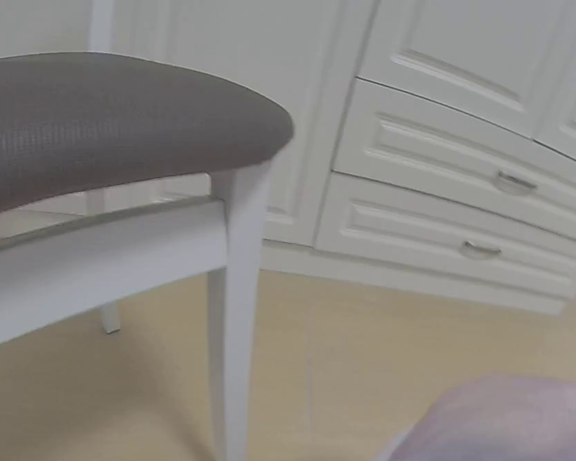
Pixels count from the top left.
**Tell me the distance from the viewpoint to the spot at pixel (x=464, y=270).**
Around 0.817 meters.

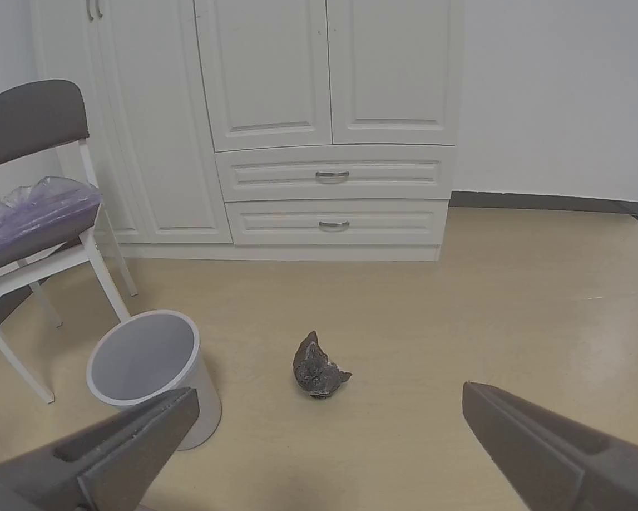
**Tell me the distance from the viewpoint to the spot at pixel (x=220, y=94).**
Around 0.809 meters.

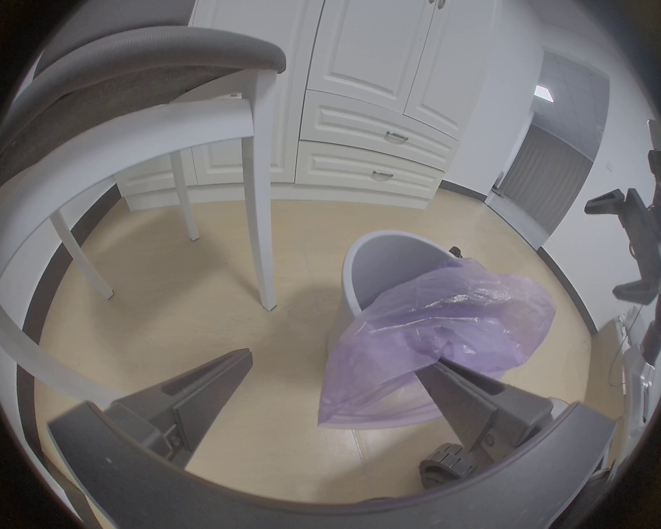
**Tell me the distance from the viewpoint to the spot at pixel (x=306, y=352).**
Around 0.345 meters.

